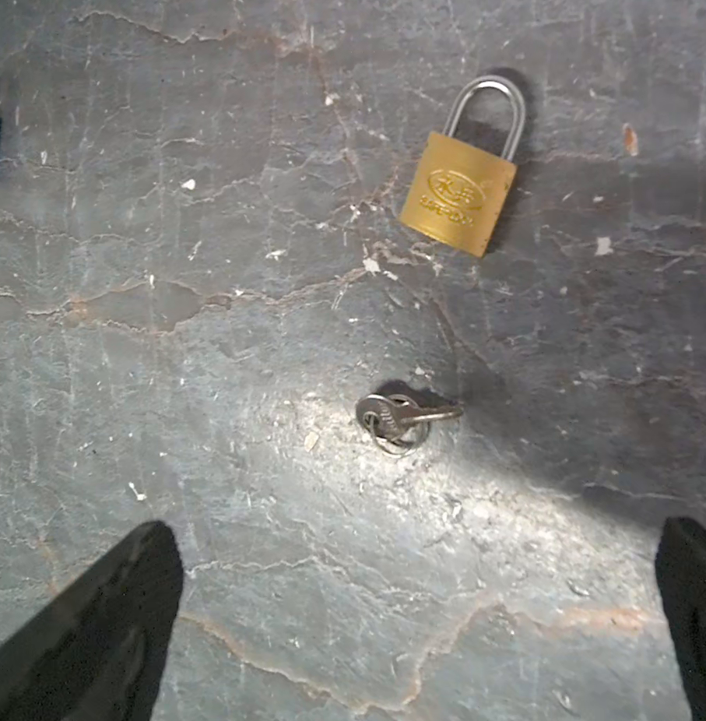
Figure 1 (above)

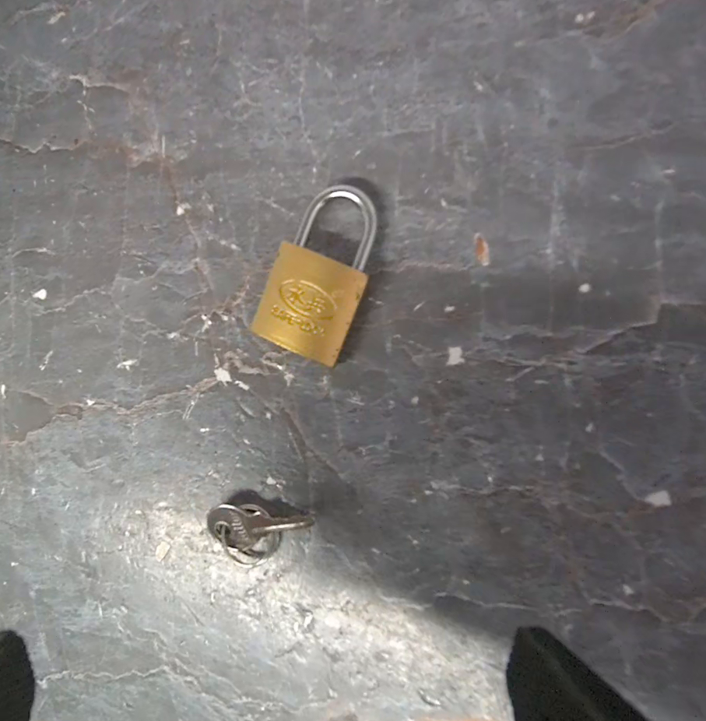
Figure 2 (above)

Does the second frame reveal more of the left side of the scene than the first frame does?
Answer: no
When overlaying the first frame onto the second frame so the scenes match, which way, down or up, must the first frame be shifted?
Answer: down
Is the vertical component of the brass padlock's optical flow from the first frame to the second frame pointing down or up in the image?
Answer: down
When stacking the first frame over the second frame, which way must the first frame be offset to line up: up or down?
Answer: down
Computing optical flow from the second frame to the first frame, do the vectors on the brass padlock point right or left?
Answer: right
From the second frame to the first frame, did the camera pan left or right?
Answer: left
